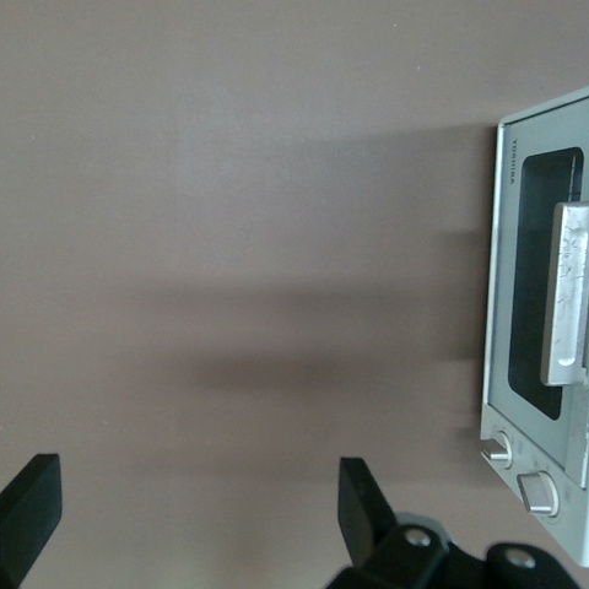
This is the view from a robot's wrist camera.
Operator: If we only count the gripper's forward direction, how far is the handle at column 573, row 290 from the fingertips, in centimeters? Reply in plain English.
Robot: The approach depth from the fingertips to the handle at column 573, row 290 is about 18.6 cm.
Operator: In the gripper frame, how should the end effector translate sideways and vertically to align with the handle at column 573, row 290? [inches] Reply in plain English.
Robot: Aligning the claw with the handle at column 573, row 290 in the gripper's own frame takes 9.7 in right and 1.3 in up.
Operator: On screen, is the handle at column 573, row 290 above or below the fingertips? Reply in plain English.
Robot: In the photo, the handle at column 573, row 290 is above the fingertips.
